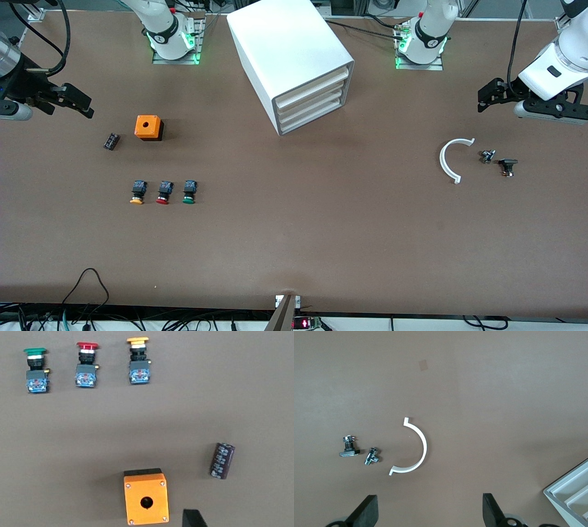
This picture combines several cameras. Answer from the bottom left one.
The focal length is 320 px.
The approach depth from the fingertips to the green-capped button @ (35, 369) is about 407 millimeters.
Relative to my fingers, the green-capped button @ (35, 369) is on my left.
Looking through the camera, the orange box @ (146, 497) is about 548 millimeters away.
